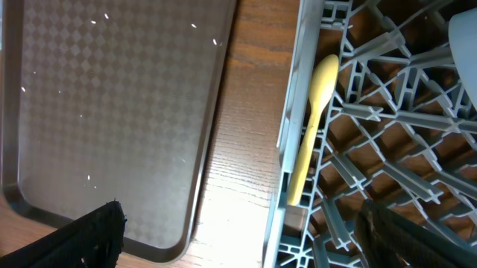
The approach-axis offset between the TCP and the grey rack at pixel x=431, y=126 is 0.14 m.
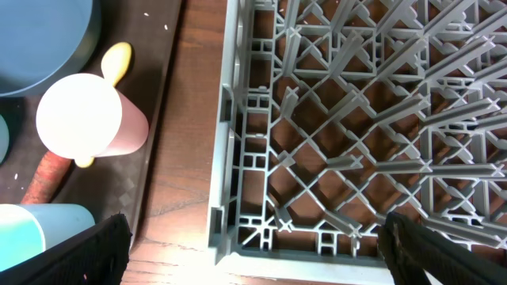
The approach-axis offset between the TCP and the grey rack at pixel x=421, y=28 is 0.25 m.
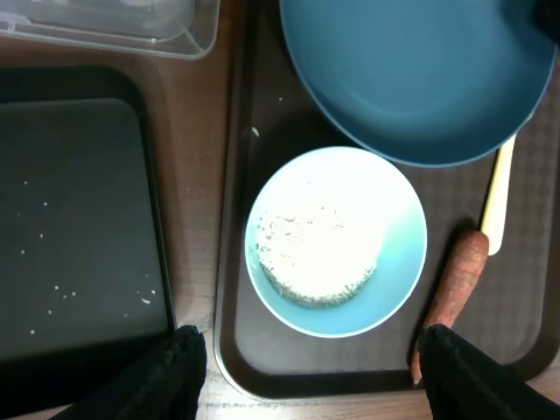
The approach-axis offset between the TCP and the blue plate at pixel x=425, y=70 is 0.24 m.
